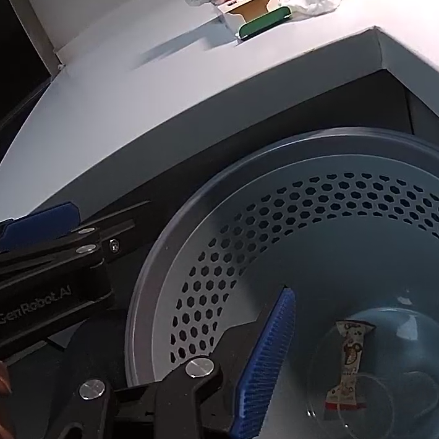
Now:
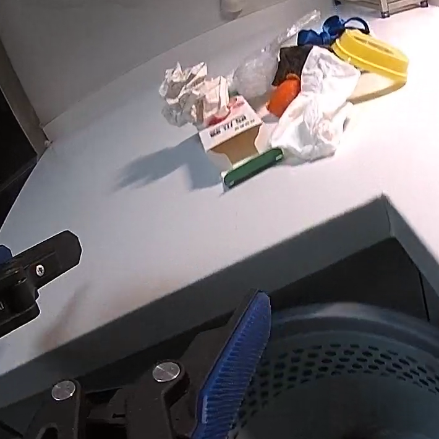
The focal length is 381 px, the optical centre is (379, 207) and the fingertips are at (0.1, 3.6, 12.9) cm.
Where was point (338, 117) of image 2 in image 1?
out of view
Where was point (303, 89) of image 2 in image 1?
out of view
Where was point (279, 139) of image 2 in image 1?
[288, 1]
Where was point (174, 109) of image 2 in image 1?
out of view
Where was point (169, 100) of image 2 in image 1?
out of view
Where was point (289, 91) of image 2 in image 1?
out of view
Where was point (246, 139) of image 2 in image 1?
[259, 4]
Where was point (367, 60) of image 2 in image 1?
out of view
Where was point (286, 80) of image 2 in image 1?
out of view
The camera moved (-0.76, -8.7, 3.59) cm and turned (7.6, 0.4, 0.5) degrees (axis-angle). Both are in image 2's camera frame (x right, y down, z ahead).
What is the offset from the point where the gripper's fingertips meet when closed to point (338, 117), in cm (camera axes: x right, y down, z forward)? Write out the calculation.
Match in image 1: out of view, so can't triangulate
Estimated depth ≈ 28.1 cm
Right of the camera ≈ -3.1 cm
Down from the camera ≈ -6.8 cm
From the fingertips = (right, down, depth) - fingertips = (-3.1, -6.8, 28.1) - (0.1, 3.6, 12.9) = (-3.2, -10.4, 15.2) cm
Is that point where the fingertips would close? no
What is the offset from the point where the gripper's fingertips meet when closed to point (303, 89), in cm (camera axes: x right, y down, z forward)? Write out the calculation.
Match in image 1: out of view, so can't triangulate
Estimated depth ≈ 31.2 cm
Right of the camera ≈ -6.5 cm
Down from the camera ≈ -10.2 cm
From the fingertips = (right, down, depth) - fingertips = (-6.5, -10.2, 31.2) - (0.1, 3.6, 12.9) = (-6.6, -13.8, 18.3) cm
Is that point where the fingertips would close? no
